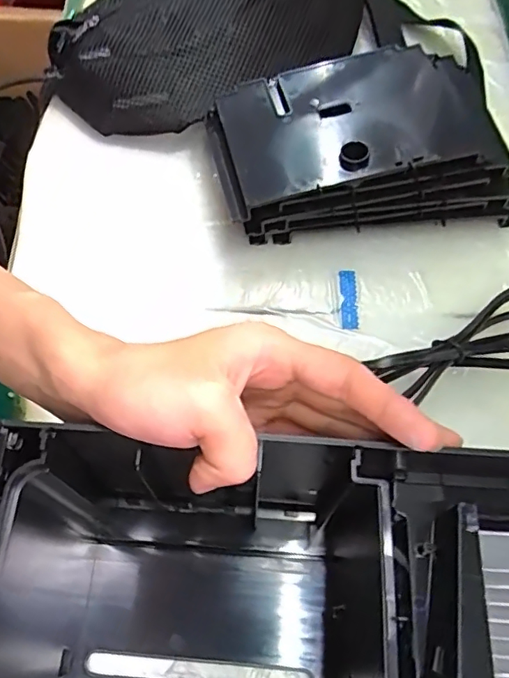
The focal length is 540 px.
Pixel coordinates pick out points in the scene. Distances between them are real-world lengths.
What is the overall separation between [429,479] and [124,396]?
0.14 meters

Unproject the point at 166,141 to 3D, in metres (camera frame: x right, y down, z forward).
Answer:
(-0.074, -0.165, 0.462)

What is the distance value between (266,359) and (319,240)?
22.1cm

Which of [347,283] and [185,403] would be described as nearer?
[185,403]

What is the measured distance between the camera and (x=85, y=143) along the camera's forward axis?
496mm

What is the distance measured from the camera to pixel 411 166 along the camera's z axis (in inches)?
15.34

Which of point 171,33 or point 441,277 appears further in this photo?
point 171,33

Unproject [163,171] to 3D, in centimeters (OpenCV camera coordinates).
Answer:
(-8.0, -14.5, 47.9)

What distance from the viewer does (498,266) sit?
41.4 cm

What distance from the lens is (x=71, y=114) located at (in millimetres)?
490

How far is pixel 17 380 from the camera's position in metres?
0.26

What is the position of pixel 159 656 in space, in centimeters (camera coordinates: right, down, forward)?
(-5.3, 17.8, 28.7)

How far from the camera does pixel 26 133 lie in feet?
3.92

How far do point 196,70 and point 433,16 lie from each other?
243 mm

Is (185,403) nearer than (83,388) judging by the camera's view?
Yes

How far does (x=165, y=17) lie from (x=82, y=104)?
100 mm

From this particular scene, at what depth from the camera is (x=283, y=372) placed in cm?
22.6

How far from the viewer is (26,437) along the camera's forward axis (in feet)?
0.75

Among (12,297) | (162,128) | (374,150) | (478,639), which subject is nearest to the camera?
(478,639)

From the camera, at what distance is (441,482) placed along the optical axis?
247 mm

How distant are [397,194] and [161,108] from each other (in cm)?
21.1

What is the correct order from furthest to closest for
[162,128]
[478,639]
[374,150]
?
[162,128], [374,150], [478,639]

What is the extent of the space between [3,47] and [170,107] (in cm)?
89.9
